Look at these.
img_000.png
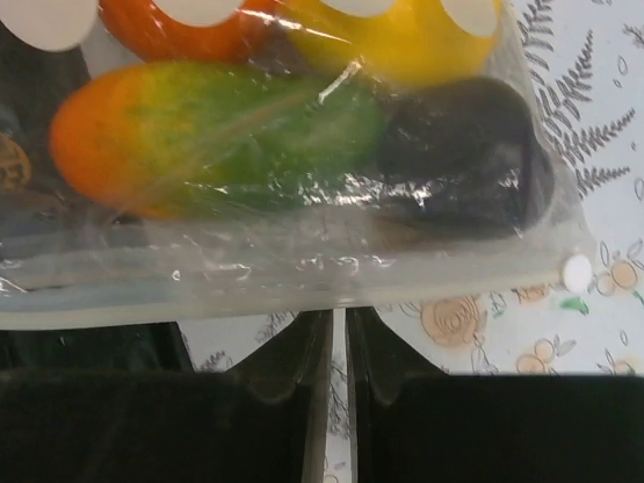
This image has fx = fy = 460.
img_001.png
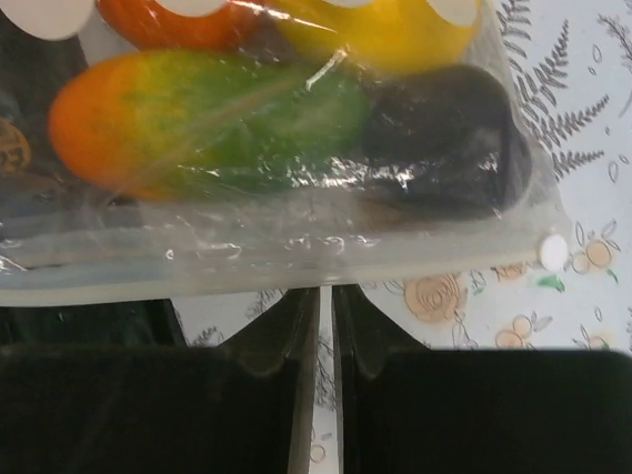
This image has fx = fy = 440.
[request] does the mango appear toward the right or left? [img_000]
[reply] left
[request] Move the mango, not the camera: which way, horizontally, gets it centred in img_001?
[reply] right
